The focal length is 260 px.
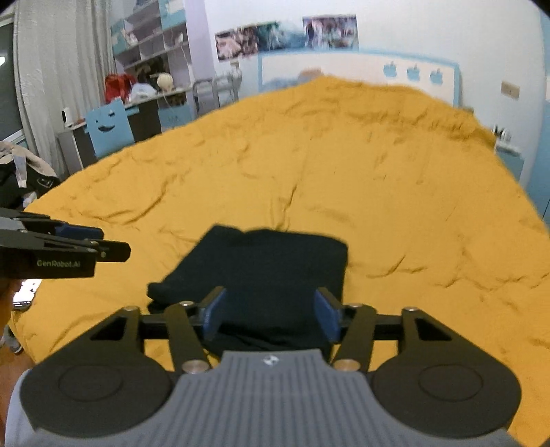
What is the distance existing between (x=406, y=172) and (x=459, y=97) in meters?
1.381

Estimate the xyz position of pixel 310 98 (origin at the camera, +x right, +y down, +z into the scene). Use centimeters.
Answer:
(21.3, -73.3, 128.4)

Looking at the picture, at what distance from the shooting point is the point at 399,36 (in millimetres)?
1248

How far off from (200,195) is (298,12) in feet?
6.065

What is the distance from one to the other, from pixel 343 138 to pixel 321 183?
402 millimetres

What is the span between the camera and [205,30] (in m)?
1.752

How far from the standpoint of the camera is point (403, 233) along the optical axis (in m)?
0.403

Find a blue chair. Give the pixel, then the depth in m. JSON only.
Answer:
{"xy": [108, 126], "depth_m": 1.634}

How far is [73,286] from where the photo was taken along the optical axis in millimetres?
344

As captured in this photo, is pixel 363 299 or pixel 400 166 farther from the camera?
pixel 400 166

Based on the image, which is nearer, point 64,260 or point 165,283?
point 64,260

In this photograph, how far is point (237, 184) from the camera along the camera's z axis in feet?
2.042

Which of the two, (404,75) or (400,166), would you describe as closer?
(400,166)

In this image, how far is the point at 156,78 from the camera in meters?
2.089

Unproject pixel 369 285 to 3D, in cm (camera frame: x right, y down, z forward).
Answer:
(13.1, 7.3, 32.4)

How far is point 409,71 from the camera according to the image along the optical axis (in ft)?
4.408

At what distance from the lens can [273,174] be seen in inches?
25.67

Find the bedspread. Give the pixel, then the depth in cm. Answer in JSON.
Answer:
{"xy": [378, 179], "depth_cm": 59.0}

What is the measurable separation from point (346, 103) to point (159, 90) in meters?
1.780
